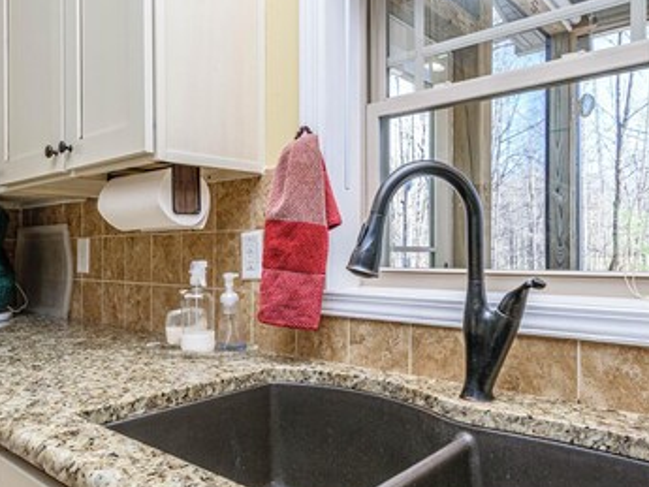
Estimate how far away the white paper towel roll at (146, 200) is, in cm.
129.3
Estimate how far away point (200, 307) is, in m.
1.335
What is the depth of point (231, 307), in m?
1.333
